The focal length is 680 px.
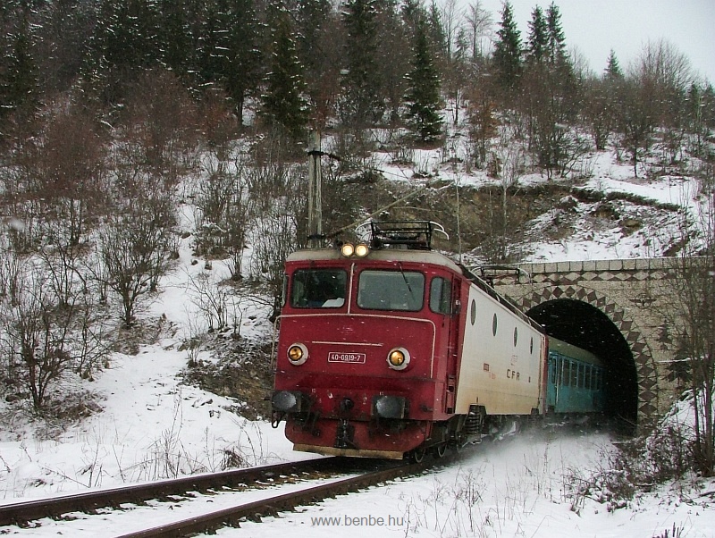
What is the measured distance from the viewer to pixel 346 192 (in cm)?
3006

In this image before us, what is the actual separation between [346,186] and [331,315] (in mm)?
21782

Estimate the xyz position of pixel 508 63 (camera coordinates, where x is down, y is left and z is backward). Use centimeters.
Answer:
(-1664, -1222, -5519)

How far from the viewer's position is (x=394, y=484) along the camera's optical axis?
8.85 metres

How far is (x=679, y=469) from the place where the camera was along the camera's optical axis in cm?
973

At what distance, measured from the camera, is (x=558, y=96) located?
4247 centimetres

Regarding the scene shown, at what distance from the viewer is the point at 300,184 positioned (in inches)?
1081

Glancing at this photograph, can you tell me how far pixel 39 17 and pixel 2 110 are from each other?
18.7 meters

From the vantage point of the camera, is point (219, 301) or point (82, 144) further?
point (82, 144)

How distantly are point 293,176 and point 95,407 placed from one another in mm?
15352

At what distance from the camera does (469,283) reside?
34.5ft

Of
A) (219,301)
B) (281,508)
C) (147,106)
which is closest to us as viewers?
(281,508)

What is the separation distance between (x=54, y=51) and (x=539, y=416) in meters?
42.5

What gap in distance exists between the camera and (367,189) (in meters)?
32.0

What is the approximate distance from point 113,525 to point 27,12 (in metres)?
53.1

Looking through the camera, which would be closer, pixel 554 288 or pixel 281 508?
pixel 281 508

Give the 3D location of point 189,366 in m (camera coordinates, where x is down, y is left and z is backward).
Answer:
(2.93, 5.05, -20.39)

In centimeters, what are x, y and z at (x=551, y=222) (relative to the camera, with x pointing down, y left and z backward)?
(-217, -897, -3139)

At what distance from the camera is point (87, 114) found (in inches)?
1436

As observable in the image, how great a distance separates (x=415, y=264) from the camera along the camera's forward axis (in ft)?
31.7

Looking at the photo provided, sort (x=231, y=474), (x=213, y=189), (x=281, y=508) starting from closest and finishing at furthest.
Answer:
(x=281, y=508) → (x=231, y=474) → (x=213, y=189)

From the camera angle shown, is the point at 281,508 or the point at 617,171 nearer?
the point at 281,508

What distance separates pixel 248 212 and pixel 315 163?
15.4 m
